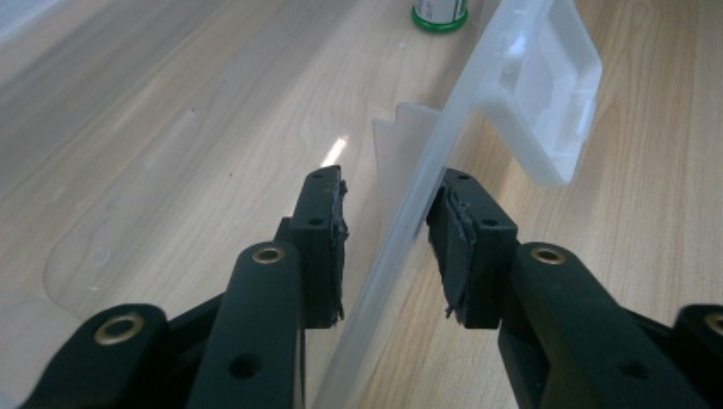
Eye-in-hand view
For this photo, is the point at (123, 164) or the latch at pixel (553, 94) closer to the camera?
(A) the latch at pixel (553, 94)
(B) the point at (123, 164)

A

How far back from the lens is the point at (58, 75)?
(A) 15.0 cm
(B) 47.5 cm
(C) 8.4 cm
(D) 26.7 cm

D

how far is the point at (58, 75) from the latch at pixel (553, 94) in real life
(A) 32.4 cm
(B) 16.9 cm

A

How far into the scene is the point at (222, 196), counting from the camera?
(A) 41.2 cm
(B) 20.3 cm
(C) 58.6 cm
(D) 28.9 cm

B

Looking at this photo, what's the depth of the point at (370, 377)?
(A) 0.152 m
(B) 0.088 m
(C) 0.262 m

A

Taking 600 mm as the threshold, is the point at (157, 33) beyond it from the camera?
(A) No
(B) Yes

A

